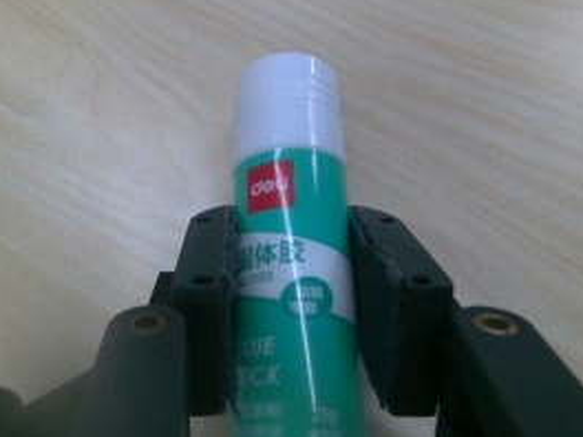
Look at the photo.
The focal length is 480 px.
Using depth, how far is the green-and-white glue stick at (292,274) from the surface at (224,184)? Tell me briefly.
Somewhere around 0.051 m.
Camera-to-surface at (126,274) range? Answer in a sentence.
It's about 0.117 m away.
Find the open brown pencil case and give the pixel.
I don't see the open brown pencil case anywhere in the frame.
